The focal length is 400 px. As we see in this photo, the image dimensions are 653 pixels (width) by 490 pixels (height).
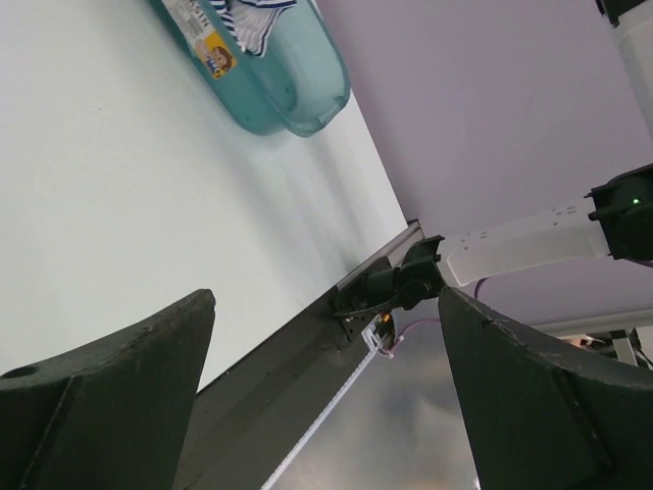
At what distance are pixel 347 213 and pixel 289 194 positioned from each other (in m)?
0.145

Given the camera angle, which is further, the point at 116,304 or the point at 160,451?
the point at 116,304

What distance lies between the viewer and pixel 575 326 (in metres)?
0.796

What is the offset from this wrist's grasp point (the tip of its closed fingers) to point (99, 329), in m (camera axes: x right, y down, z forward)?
(-0.190, 0.050, 0.179)

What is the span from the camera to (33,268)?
0.303 m

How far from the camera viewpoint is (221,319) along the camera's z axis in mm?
426

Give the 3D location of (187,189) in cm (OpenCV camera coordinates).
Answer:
(-15.7, -6.5, 43.7)

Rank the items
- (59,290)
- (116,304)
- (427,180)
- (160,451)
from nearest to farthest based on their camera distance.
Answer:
(160,451)
(59,290)
(116,304)
(427,180)

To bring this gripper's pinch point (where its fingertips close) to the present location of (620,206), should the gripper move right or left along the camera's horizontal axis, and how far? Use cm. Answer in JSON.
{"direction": "right", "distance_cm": 30.3}

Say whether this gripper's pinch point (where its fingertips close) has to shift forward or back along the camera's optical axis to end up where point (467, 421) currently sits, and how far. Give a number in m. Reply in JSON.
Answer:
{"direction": "back", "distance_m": 0.029}

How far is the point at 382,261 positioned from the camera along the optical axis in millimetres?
717

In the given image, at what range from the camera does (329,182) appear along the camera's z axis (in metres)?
0.672

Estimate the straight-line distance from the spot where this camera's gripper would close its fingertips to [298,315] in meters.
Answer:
0.382

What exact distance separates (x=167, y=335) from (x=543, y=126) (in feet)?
2.650

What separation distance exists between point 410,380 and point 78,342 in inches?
21.26

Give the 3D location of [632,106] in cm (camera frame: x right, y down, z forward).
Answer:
(50.9, -23.9, 66.6)

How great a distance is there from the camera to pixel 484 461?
0.108 metres

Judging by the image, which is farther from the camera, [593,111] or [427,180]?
[427,180]

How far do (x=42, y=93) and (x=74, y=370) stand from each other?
0.372 meters

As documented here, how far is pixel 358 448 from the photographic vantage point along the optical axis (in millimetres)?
543

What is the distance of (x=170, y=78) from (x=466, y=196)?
2.014ft

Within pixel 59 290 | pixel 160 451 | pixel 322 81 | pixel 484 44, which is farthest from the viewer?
pixel 484 44

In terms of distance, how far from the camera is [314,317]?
54.6 centimetres

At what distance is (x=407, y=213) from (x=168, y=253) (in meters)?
0.624

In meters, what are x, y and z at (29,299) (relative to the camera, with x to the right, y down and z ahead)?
(-0.226, 0.039, 0.296)

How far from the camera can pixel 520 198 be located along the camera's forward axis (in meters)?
0.791

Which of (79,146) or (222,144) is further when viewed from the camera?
(222,144)
